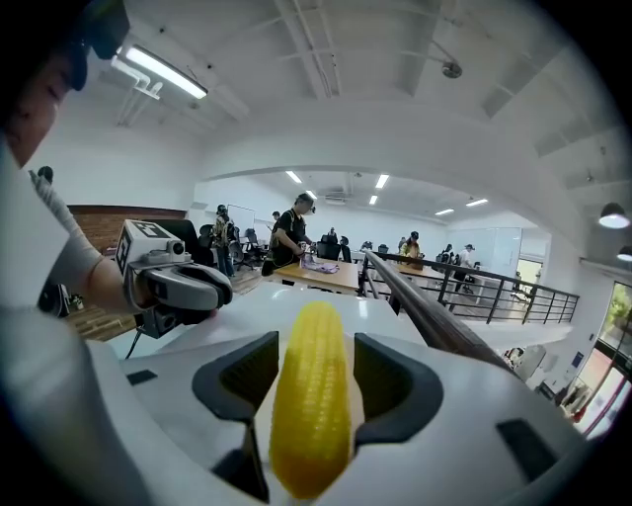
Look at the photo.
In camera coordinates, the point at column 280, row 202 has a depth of 5.47 meters.
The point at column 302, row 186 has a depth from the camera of 4.67 meters.
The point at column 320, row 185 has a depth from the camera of 4.57 meters.
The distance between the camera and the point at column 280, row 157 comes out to 2.02 meters.
